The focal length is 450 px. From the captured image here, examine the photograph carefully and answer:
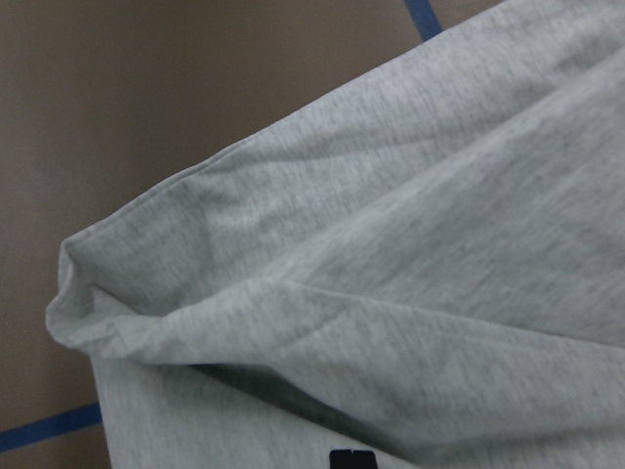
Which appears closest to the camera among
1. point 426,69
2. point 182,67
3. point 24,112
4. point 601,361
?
point 601,361

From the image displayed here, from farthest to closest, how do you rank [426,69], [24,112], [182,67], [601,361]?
[24,112]
[182,67]
[426,69]
[601,361]

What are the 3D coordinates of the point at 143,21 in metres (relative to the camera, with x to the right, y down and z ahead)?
(-0.101, -0.125, 0.267)

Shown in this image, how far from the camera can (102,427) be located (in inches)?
8.58

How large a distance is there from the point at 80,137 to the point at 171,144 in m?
0.061

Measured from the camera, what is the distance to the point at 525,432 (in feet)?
0.517

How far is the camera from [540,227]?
166 millimetres

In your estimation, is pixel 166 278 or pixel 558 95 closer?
pixel 558 95

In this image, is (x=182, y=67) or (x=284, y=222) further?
(x=182, y=67)

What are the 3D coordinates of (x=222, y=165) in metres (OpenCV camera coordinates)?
(-0.042, -0.031, 0.207)

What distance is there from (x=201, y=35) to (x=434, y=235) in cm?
17.6

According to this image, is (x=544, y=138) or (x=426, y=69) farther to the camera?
(x=426, y=69)

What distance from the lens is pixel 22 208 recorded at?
0.263m

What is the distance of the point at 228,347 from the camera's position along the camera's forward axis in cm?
17.5

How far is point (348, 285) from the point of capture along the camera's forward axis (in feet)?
0.561

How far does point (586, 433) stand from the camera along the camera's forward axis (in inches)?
6.13

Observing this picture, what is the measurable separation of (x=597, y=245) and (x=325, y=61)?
146 millimetres

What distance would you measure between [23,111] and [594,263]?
1.030 ft

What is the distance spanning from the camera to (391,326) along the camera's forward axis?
6.55 inches

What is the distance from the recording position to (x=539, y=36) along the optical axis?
187 mm

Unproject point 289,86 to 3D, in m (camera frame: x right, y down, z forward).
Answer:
(-0.012, -0.074, 0.228)

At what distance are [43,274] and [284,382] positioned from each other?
0.154 meters

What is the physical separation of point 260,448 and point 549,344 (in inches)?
4.58
